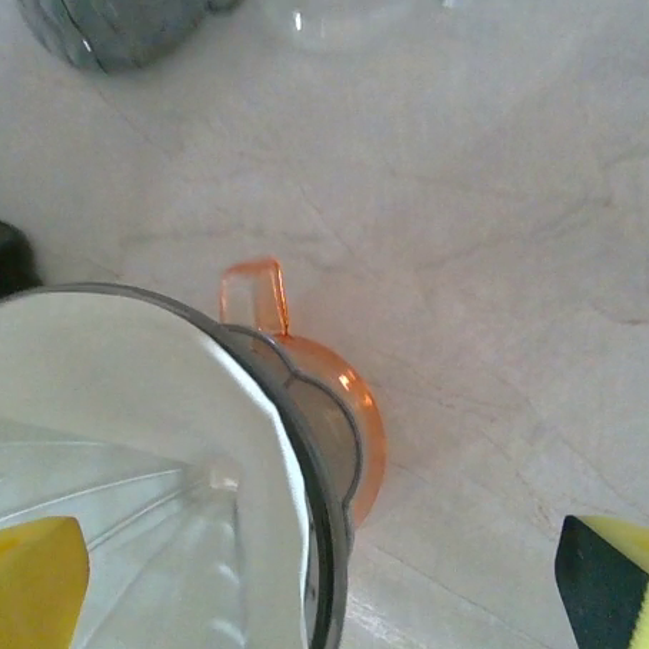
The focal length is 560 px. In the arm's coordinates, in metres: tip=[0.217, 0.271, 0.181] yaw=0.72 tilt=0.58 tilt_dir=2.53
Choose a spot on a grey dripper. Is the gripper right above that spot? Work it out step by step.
Grey dripper: pixel (328, 562)
Going straight down, the gripper lands at: (324, 541)
Gap right in the image ≈ 0.000 m
Gap up in the image ≈ -0.004 m
Image right, in the arm's axes = (cos(yaw), sin(yaw)) = (cos(0.72), sin(0.72)) = (0.752, 0.659)
Image up, in the arm's axes = (-sin(yaw), cos(yaw)) = (-0.659, 0.752)
Move = gap right × image right + gap up × image up = 0.000 × (0.752, 0.659) + (-0.004) × (-0.659, 0.752) = (0.003, -0.003) m
New position = tip + move = (0.217, 0.271) + (0.003, -0.003) = (0.220, 0.268) m
Distance to move = √(0.003² + (-0.003)²) = 0.004 m
Lined up (within 0.02 m)? 0.004 < 0.02, so yes
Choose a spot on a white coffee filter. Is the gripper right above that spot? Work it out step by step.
White coffee filter: pixel (107, 360)
Going straight down, the gripper lands at: (324, 541)
Gap right in the image ≈ -0.045 m
Gap up in the image ≈ 0.032 m
Image right, in the arm's axes = (cos(yaw), sin(yaw)) = (cos(0.72), sin(0.72)) = (0.752, 0.659)
Image up, in the arm's axes = (-sin(yaw), cos(yaw)) = (-0.659, 0.752)
Move = gap right × image right + gap up × image up = -0.045 × (0.752, 0.659) + 0.032 × (-0.659, 0.752) = (-0.055, -0.006) m
New position = tip + move = (0.217, 0.271) + (-0.055, -0.006) = (0.162, 0.265) m
Distance to move = √((-0.055)² + (-0.006)²) = 0.055 m
Lined up (within 0.02 m)? 0.055 ≥ 0.02, so no
